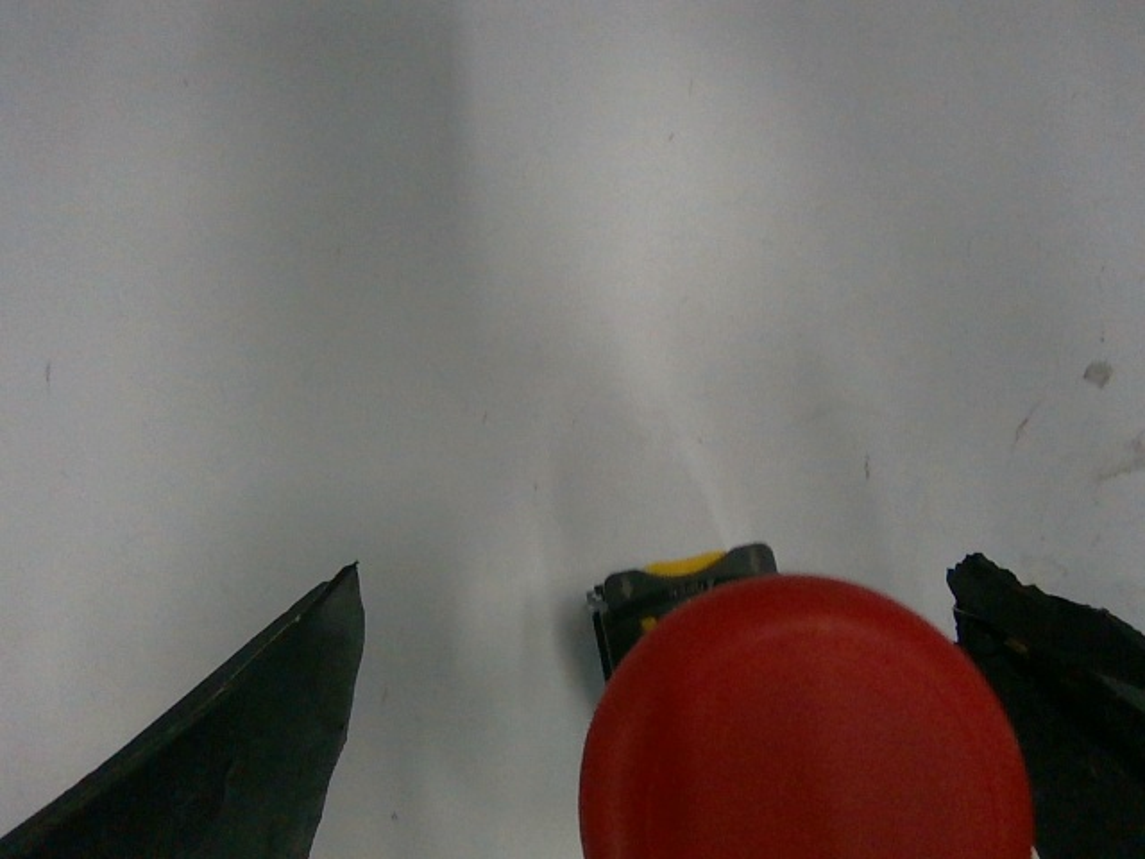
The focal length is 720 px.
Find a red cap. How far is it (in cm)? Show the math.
Pixel: (793, 716)
Endpoints: (594, 716), (1004, 716)
Apparent size = 1004 − 594 = 410 px
Physical size ≈ 3.7 cm
Depth = focal length × physical size / apparent size = 720 × 3.7 / 410 = 6.5 cm
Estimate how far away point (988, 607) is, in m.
0.091
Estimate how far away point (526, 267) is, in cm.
14.1
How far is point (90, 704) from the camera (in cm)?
12.7
